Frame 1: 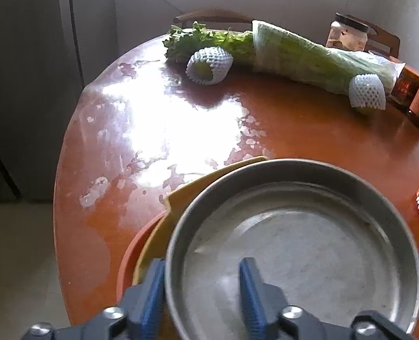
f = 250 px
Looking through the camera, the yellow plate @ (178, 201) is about 0.142 m away.
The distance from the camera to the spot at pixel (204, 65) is 0.310 m.
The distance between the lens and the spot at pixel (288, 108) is 0.316 m.
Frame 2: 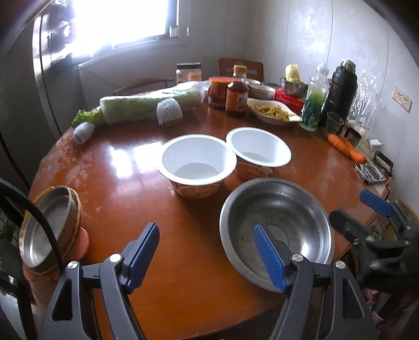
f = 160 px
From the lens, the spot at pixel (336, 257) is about 0.165 m away.
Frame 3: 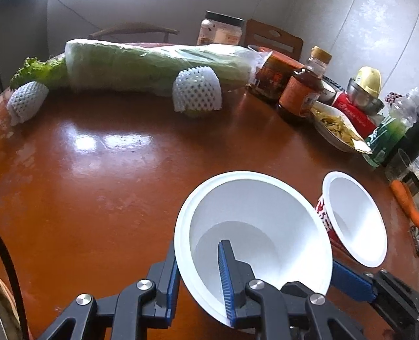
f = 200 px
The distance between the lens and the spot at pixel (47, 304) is 0.086 m.
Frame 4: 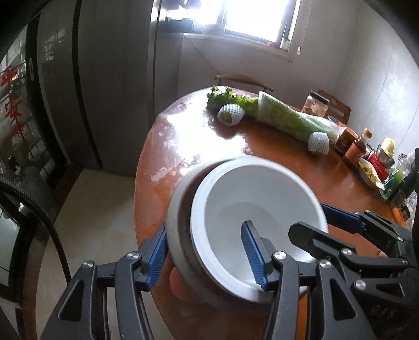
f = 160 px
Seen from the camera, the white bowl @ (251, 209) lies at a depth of 0.165 m.
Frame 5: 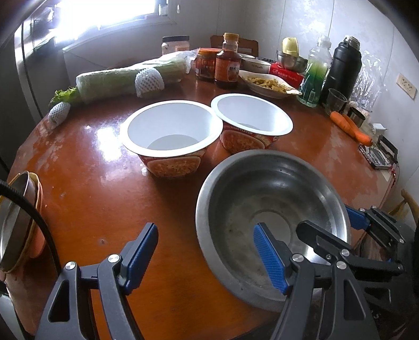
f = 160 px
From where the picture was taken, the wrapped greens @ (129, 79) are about 0.297 m away.
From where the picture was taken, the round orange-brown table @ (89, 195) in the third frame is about 0.156 m away.
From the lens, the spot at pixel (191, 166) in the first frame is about 0.219 m away.
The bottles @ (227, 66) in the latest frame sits 0.331 m from the camera.
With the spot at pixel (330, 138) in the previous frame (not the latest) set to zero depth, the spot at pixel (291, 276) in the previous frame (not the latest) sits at -0.302 m.
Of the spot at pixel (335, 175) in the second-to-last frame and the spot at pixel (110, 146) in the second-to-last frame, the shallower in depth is the spot at pixel (335, 175) in the second-to-last frame.
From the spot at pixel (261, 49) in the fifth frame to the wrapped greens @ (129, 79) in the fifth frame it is 1.238 m.
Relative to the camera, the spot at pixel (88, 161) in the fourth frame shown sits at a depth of 1.051 m.
